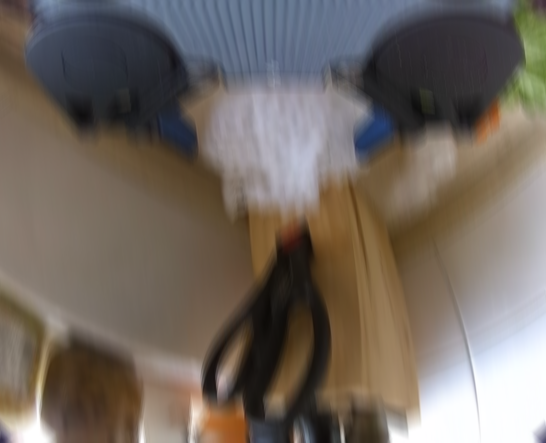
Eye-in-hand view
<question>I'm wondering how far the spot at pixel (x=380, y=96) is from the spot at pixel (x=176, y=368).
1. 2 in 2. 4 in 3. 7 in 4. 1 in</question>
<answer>3. 7 in</answer>
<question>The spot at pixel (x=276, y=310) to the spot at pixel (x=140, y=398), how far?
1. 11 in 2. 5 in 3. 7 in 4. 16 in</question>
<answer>2. 5 in</answer>
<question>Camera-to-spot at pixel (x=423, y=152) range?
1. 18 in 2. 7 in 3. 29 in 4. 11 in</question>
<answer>2. 7 in</answer>
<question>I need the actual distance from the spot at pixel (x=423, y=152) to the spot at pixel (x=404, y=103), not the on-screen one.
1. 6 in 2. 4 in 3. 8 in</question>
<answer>1. 6 in</answer>
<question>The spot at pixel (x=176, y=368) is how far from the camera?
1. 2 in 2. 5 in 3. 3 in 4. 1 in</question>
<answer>2. 5 in</answer>
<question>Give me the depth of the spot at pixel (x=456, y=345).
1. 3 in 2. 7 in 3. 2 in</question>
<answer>2. 7 in</answer>
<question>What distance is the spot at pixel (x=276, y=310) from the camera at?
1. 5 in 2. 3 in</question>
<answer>1. 5 in</answer>
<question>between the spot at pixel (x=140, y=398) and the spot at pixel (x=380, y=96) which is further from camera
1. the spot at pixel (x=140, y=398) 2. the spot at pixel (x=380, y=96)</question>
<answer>1. the spot at pixel (x=140, y=398)</answer>
